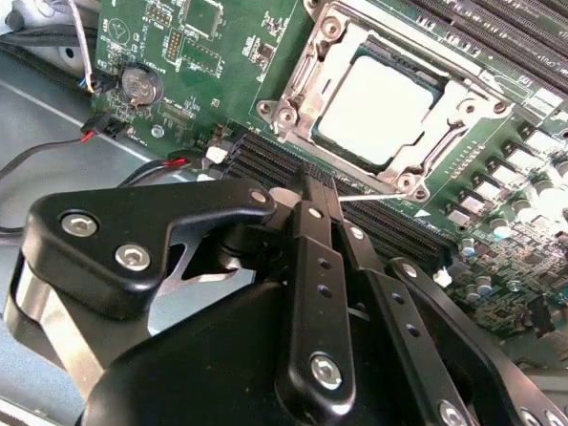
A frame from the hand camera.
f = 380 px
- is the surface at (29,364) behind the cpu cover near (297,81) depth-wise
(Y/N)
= N
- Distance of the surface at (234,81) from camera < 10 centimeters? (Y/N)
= N
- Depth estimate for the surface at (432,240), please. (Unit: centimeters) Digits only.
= 21.4
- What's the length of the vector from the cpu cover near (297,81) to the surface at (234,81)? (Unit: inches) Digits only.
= 1.4
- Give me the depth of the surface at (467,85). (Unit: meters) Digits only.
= 0.162
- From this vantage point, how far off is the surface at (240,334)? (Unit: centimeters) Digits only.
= 7.2
